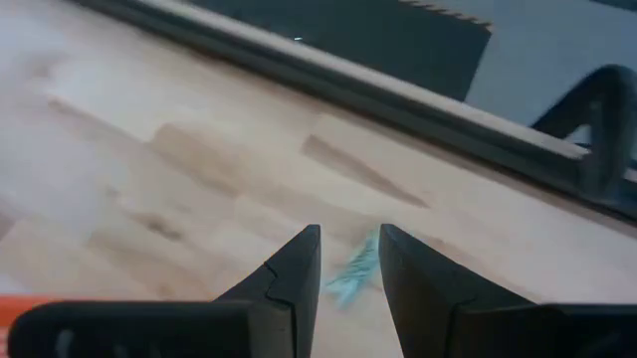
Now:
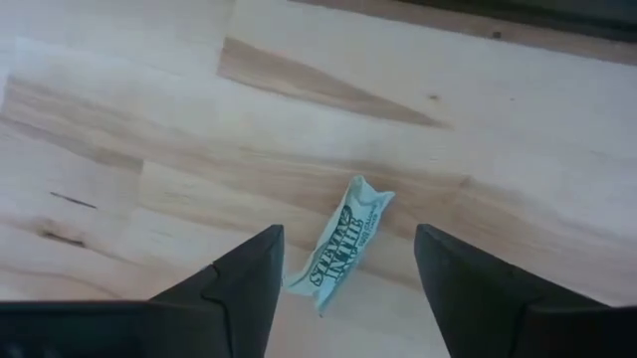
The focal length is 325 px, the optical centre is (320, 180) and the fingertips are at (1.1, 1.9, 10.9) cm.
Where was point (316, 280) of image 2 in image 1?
[342, 282]
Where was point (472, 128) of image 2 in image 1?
[446, 212]
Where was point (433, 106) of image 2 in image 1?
[426, 196]
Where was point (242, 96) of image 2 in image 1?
[313, 168]
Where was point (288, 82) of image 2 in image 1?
[343, 166]
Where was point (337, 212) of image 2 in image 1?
[361, 244]
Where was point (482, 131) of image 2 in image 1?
[451, 215]
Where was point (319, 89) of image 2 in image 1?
[362, 174]
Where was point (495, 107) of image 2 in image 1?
[459, 203]
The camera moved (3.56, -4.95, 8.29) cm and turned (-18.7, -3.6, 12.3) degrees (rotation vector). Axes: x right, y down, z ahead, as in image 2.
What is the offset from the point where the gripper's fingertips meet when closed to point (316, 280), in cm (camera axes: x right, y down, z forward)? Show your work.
Same point in image 1: (342, 282)
Lens distortion: small
Corrected for the turn = (342, 282) rotated by (18.7, 3.6, -12.3) degrees = (371, 165)
Parallax in y = 165 - 280 = -115 px
Pixels from centre = 165 - 180 = -15 px
Depth = (focal length · move down - pixels from centre · move ahead) / parallax = (325 · (-4.95) - (-15) · 8.29) / (-115) = (-1608.75 - (-124.35)) / (-115) = -1484.4 / (-115) = 12.9 cm
Right of the camera = (x - centre x) · depth / focal length = (316 - 320) · 12.9 / 325 = -0.2 cm
Down from the camera = (y - centre y) · depth / focal length = (280 - 180) · 12.9 / 325 = 4.0 cm
Offset = (right, down, depth) - fingertips = (-0.2, 4.0, 12.9) - (1.1, 1.9, 10.9) = (-1.3, 2.1, 2.0) cm
Is that point where the fingertips would close? no
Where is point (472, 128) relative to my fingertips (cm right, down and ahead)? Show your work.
Same point in image 1: (446, 212)
Lens distortion: small
Corrected for the turn = (446, 212) rotated by (18.7, 3.6, -12.3) degrees = (468, 72)
Parallax in y = 72 - 128 = -56 px
Pixels from centre = 72 - 180 = -108 px
Depth = (focal length · move down - pixels from centre · move ahead) / parallax = (325 · (-4.95) - (-108) · 8.29) / (-56) = (-1608.75 - (-895.32)) / (-56) = -713.43 / (-56) = 12.7 cm
Right of the camera = (x - centre x) · depth / focal length = (472 - 320) · 12.7 / 325 = 5.9 cm
Down from the camera = (y - centre y) · depth / focal length = (128 - 180) · 12.7 / 325 = -2.0 cm
Offset = (right, down, depth) - fingertips = (5.9, -2.0, 12.7) - (1.1, 1.9, 10.9) = (4.8, -3.9, 1.8) cm
Is that point where the fingertips would close? no
